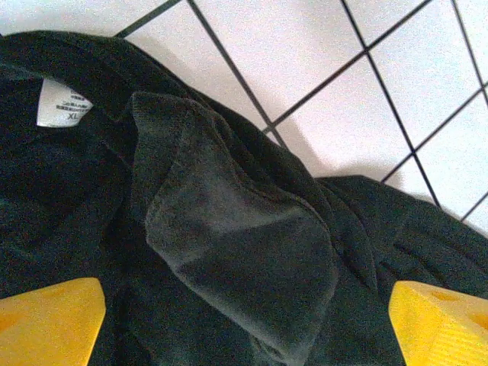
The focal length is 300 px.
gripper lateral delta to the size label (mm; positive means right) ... -92
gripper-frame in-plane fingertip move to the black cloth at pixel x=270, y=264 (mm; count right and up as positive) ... [+13, -41]
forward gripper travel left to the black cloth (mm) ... 60
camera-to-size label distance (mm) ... 149
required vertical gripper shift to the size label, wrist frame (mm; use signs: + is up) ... +40
